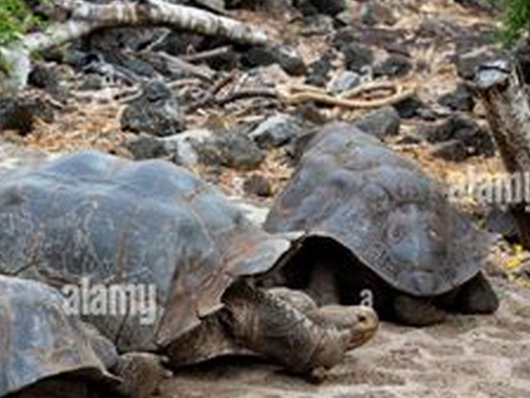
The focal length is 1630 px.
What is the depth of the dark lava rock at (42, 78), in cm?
1343.0
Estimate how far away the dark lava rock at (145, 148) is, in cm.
1064.1
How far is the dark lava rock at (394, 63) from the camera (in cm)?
1474.6
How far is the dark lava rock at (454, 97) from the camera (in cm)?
1324.6
